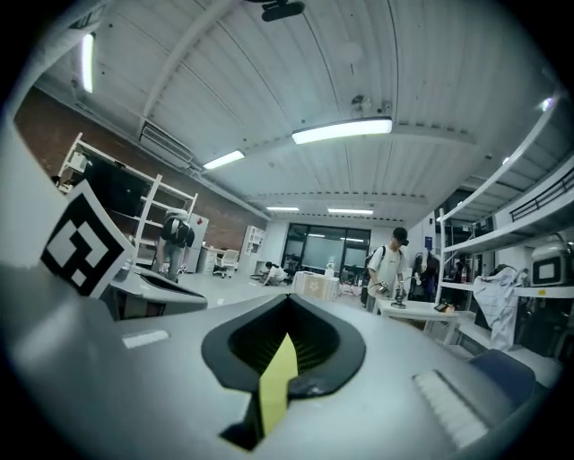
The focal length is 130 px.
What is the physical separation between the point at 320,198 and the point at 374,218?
2248mm

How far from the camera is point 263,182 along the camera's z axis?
3451 mm

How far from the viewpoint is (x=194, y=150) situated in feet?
7.75

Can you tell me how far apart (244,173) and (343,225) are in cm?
361.6

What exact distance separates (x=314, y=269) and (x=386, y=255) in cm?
346.6

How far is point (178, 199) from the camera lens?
109.56 inches

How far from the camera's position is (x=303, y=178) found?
2894 mm

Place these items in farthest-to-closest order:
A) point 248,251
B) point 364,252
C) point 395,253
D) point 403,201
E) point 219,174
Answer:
point 248,251
point 364,252
point 219,174
point 403,201
point 395,253

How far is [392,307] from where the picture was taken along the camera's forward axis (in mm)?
914

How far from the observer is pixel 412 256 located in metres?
3.31

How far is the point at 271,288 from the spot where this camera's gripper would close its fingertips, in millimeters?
3786

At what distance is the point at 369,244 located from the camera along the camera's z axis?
160.98 inches

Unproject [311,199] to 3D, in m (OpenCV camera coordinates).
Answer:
(0.555, -0.776, 3.483)

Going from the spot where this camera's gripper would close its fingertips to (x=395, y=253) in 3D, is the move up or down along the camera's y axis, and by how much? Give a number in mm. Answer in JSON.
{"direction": "down", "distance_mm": 254}

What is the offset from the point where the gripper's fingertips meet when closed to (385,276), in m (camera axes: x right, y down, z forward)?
(1.189, 0.533, 1.333)

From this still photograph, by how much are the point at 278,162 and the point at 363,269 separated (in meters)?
4.12

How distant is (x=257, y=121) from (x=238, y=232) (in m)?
3.82

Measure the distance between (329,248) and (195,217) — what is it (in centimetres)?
420.7

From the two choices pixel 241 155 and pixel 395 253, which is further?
pixel 241 155

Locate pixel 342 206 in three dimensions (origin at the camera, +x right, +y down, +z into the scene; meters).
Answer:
(1.515, -0.681, 3.797)

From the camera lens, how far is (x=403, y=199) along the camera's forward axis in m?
2.48

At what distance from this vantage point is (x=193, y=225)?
2786mm

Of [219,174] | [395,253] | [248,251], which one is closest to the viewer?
[395,253]

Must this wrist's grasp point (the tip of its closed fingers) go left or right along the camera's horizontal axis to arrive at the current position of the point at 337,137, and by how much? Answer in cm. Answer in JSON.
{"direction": "right", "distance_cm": 63.7}

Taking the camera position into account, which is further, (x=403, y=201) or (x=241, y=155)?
(x=403, y=201)

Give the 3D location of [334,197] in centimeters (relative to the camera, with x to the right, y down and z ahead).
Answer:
(110.2, -79.9, 321.6)

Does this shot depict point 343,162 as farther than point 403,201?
No
